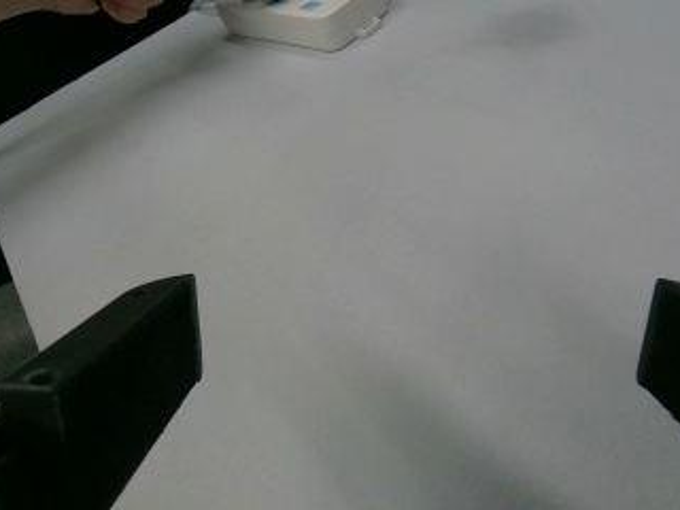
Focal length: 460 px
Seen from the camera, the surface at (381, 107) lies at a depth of 28.3cm.
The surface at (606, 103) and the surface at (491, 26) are 11.1cm apart.
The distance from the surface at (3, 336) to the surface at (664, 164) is 154.1cm.
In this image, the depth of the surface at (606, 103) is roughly 22.2cm.
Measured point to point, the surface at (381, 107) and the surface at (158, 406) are 24.1cm apart.
